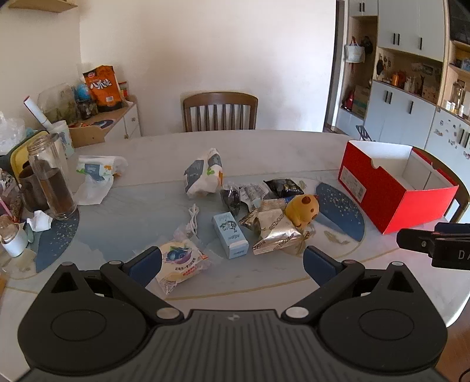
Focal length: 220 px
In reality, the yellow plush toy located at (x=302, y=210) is 4.8cm wide.
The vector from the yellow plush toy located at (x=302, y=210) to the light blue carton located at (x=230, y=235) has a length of 11.6cm.
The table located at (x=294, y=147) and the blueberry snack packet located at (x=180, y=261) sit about 53.4cm from each other.
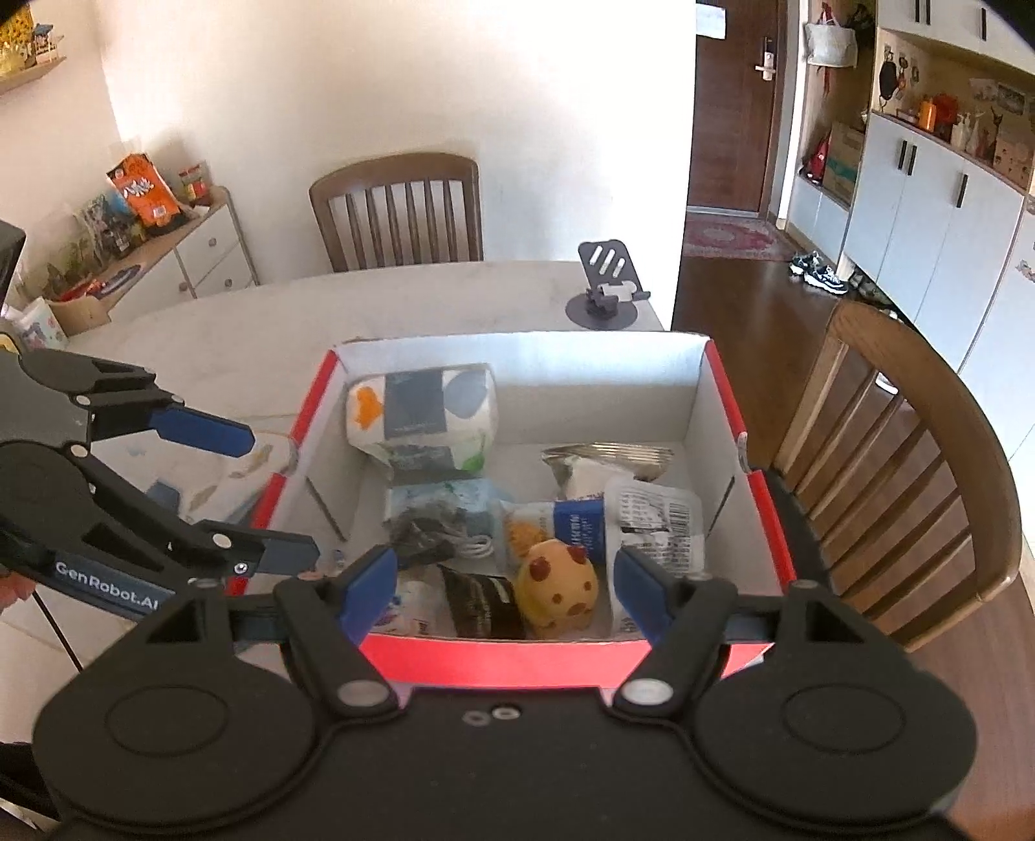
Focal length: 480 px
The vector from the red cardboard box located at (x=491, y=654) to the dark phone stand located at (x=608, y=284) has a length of 39.9cm.
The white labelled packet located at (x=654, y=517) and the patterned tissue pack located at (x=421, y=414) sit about 16.9cm from each other.
